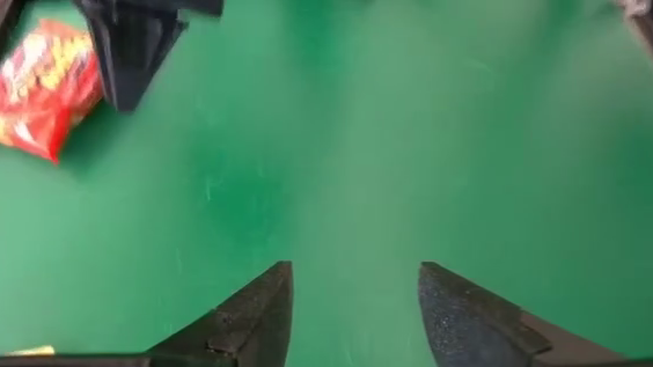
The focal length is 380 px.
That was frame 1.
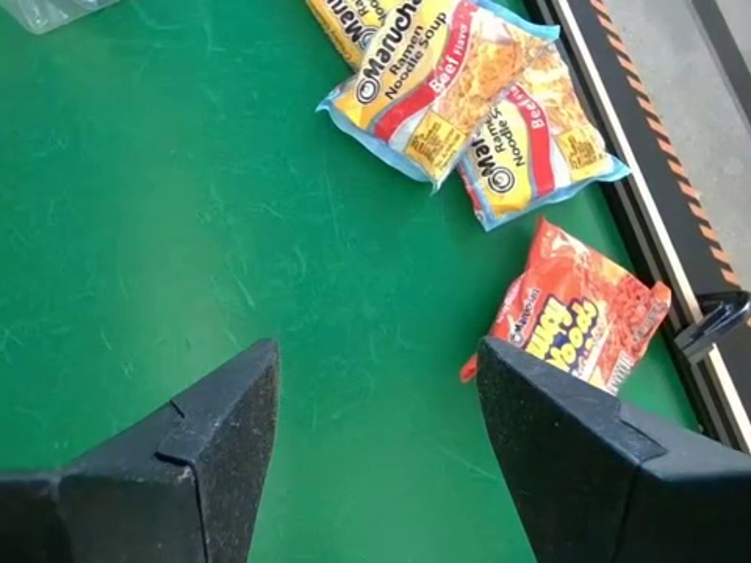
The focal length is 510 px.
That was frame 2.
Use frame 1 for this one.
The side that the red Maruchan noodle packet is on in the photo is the left.
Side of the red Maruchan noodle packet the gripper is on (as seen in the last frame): left
